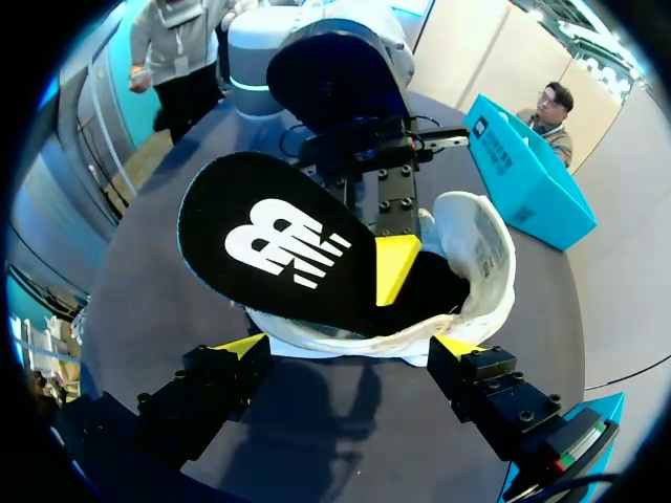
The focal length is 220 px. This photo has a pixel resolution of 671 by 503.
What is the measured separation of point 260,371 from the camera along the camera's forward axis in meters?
0.09

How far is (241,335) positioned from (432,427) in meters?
0.22

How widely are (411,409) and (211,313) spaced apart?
22.9 centimetres

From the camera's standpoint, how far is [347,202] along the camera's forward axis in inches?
5.24

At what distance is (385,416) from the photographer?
0.581ft

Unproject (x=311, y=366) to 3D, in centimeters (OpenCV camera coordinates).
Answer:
(-3.6, 10.3, 18.9)

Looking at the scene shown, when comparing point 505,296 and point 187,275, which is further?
point 187,275

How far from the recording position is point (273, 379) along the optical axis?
17.5cm

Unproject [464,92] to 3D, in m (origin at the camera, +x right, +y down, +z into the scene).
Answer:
(1.052, -1.517, 1.396)

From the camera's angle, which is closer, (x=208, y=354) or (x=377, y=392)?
(x=208, y=354)

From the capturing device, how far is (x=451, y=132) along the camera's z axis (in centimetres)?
10.5

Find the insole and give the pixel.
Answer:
(283, 247)

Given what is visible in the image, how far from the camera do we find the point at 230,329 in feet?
0.61

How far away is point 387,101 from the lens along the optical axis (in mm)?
105

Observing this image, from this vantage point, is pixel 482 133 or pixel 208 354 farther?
pixel 482 133

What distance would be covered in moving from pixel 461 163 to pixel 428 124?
0.533 ft

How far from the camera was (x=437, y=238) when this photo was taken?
151mm

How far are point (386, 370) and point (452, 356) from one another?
0.470 ft
